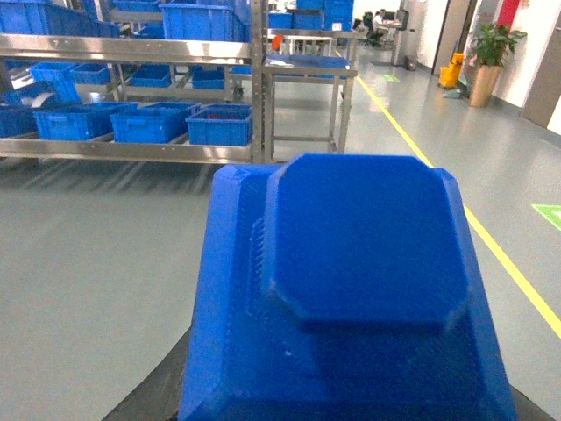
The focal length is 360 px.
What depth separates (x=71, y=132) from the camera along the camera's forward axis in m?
2.085

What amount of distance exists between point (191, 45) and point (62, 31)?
0.714 metres

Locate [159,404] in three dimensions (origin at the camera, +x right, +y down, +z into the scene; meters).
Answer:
(-0.023, 0.033, 0.063)

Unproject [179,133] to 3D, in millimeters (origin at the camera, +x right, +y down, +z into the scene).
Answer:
(-714, -554, 2294)

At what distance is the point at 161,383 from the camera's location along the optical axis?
0.068 m

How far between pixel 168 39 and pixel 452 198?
197.6 cm

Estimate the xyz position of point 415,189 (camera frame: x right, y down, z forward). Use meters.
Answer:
(0.022, -0.005, 0.063)

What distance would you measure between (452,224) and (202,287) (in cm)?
4.5

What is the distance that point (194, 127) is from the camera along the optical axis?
79.43 inches

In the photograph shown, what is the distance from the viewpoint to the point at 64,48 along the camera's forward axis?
69.68 inches

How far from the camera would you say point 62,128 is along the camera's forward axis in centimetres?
207.3

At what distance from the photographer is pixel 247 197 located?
67mm

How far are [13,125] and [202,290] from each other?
2645mm

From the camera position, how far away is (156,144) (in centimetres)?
204.4

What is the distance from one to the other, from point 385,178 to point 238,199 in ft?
0.088

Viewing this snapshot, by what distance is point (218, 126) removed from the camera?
2.018 meters

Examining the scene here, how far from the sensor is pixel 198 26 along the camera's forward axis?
1729mm
